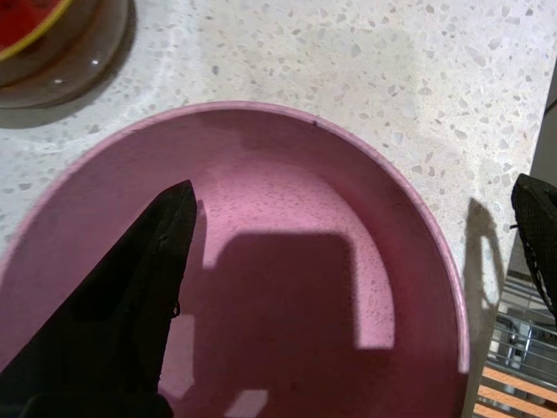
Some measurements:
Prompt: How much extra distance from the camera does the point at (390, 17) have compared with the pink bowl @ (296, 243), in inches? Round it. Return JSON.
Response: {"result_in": 1}

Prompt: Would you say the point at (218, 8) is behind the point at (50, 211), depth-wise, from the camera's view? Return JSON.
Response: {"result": true}

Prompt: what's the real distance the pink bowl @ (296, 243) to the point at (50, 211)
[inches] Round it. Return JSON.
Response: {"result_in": 3}

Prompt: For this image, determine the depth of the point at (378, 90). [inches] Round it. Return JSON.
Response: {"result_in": 7}

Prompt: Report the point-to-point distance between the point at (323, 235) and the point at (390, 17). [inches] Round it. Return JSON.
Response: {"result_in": 4}

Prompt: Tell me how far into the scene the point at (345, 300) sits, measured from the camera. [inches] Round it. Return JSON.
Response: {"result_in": 6}

